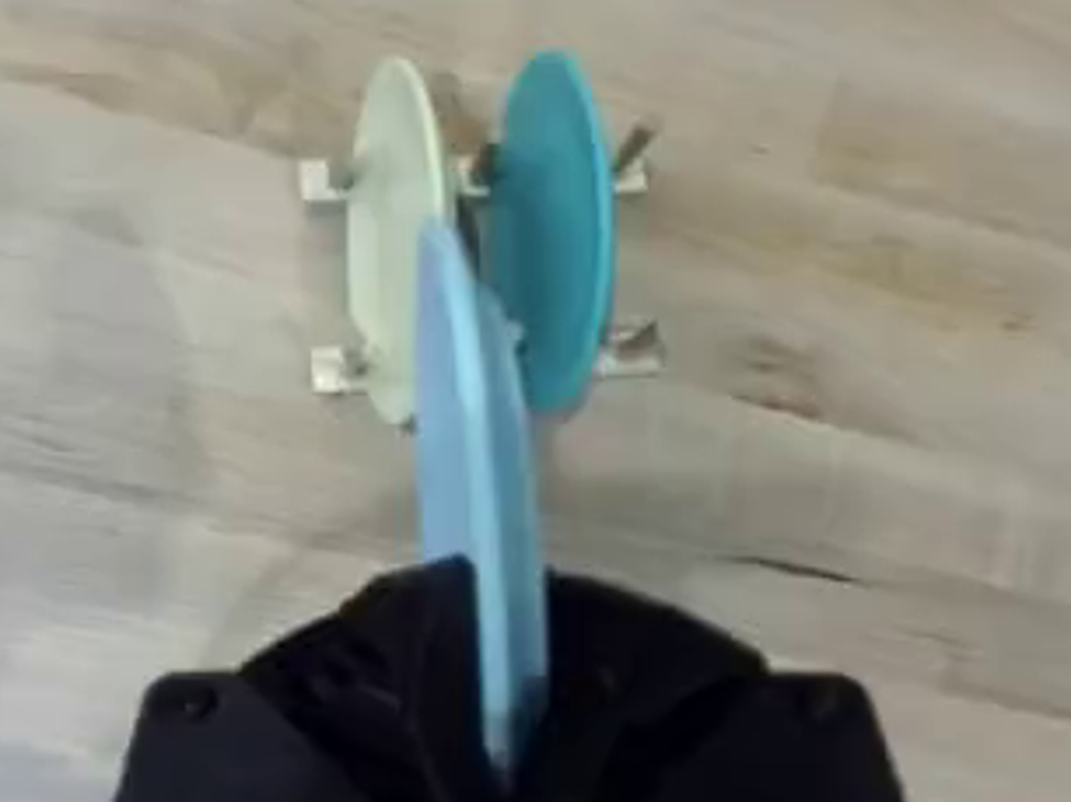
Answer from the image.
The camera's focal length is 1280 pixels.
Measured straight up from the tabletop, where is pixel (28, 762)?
0.000 meters.
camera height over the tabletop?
0.472 meters.
